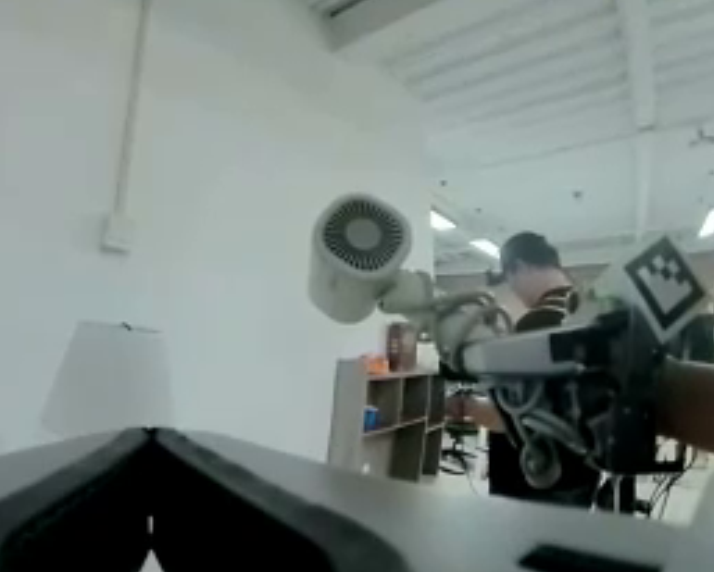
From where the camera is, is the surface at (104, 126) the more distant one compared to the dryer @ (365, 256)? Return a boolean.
True
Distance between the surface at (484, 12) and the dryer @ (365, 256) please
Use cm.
I get 231.5 cm.
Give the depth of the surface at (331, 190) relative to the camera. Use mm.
About 1795 mm.
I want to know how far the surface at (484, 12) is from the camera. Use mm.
It's roughly 2075 mm from the lens.
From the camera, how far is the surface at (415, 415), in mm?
Its depth is about 2080 mm.
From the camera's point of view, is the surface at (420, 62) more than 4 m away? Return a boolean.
False
